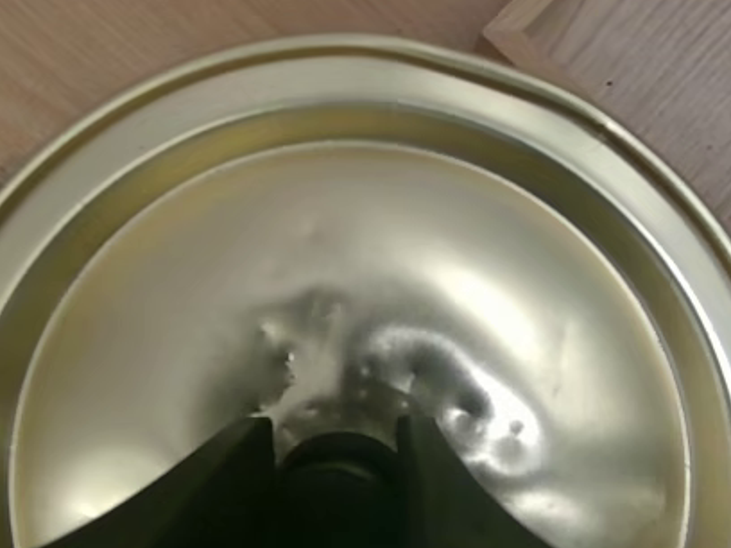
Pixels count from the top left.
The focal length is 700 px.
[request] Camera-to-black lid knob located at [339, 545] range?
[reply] 0.117m
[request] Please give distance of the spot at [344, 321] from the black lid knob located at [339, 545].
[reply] 0.043m
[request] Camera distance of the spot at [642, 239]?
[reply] 0.130m
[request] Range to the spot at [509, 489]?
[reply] 0.137m
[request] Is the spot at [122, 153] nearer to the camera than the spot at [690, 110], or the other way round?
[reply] the spot at [122, 153]
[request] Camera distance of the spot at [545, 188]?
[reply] 0.135m
